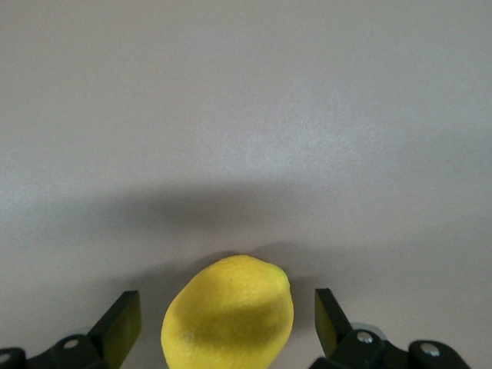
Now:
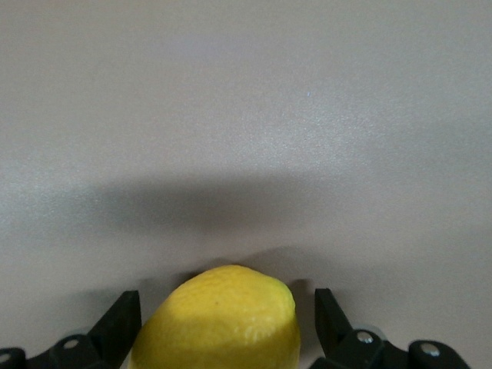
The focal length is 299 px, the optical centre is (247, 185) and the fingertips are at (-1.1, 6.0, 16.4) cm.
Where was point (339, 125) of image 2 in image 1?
[337, 132]
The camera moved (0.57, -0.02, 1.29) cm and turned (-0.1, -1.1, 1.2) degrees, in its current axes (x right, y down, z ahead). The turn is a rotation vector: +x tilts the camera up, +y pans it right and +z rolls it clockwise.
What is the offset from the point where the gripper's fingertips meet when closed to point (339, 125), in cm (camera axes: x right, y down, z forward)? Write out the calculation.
In image 1: (337, 132)
Lens distortion: small
Corrected for the turn = (337, 132) rotated by (0.1, 1.1, -1.2) degrees = (342, 129)
Shift in y = 129 - 125 = 4 px, too small to triangulate
Depth by eye ~ 15.9 cm
Right of the camera = (x - centre x) * depth / focal length = (339 - 247) * 15.9 / 299 = 4.9 cm
Down from the camera = (y - centre y) * depth / focal length = (125 - 185) * 15.9 / 299 = -3.2 cm
From the fingertips = (right, down, depth) - fingertips = (4.9, -3.2, 15.9) - (-1.1, 6.0, 16.4) = (6.0, -9.2, -0.5) cm
Between the fingers? no
